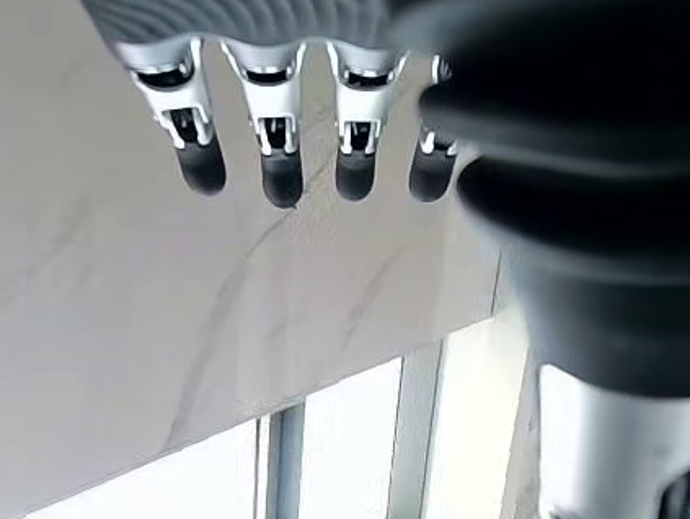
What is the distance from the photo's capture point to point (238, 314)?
3.332 ft

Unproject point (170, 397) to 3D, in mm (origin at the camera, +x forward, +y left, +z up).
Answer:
(929, 323, -256)

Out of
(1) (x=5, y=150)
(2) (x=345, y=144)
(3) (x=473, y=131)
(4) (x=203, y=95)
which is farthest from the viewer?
(1) (x=5, y=150)

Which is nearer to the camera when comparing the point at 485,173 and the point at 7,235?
the point at 485,173

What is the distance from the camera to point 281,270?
1.080 metres

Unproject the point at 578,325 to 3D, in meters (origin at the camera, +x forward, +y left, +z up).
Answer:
(0.055, -0.025, -0.007)

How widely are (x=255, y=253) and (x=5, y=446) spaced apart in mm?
512

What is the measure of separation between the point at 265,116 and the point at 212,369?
2.975 ft

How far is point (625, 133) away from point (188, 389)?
100.2 cm

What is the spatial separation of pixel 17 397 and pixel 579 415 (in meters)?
0.868

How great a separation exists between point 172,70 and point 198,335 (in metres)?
0.895

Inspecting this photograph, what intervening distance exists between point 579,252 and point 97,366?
0.895m

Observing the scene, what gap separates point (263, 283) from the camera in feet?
3.448

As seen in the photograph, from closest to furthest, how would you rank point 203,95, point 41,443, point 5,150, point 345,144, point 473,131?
point 473,131 < point 203,95 < point 345,144 < point 5,150 < point 41,443

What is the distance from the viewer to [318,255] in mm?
1160

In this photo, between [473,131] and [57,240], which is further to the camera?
[57,240]

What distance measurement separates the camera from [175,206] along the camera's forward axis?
87.6 cm

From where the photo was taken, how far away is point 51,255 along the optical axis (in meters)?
0.745

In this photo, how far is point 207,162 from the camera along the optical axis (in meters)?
0.176

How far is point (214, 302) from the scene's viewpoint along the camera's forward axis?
966 millimetres

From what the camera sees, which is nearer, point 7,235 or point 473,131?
point 473,131

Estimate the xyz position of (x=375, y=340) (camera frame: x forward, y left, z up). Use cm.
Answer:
(139.0, -8.6, -22.5)

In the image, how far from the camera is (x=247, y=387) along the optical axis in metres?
1.067
